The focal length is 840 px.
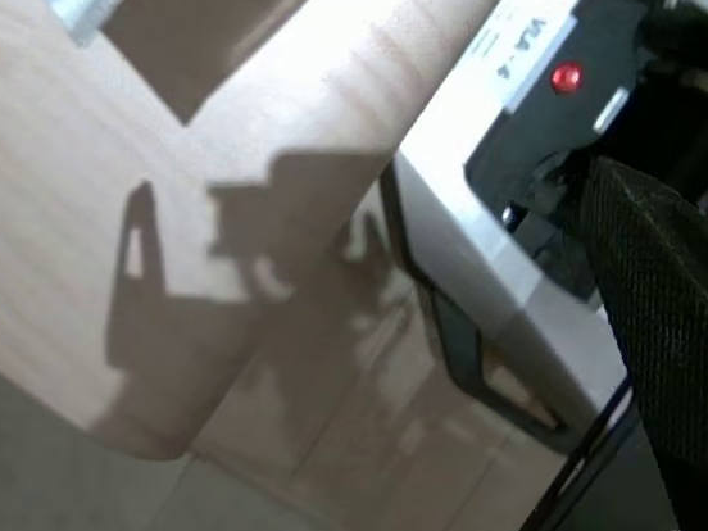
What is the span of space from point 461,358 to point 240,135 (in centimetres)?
59.3

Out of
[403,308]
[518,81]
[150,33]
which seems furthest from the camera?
[403,308]

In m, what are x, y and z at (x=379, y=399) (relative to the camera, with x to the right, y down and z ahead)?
(0.026, 0.164, 1.066)

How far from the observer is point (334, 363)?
1.059 meters

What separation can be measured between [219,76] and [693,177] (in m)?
0.648

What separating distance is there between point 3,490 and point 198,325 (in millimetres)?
994

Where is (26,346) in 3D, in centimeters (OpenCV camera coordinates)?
(-12.0, 3.0, 29.3)

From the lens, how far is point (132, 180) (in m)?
0.286

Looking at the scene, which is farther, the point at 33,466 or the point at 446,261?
the point at 33,466

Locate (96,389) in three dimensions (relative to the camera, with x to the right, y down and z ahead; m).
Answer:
(-0.094, 0.046, 0.299)

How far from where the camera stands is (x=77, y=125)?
281mm

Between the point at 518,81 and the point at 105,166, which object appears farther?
the point at 518,81

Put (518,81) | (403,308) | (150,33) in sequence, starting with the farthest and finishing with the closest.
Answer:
1. (403,308)
2. (518,81)
3. (150,33)

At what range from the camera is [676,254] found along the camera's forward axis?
0.348 feet

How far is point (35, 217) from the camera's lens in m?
0.285

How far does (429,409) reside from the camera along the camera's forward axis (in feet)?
3.503

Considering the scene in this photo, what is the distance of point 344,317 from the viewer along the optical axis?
1043mm

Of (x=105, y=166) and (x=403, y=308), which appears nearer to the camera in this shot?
(x=105, y=166)

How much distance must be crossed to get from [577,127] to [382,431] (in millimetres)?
470

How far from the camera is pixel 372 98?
28.9 centimetres

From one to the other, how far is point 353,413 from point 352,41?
83.1 cm

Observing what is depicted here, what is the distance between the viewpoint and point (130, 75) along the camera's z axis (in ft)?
0.919

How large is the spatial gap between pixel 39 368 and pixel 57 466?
36.14 inches
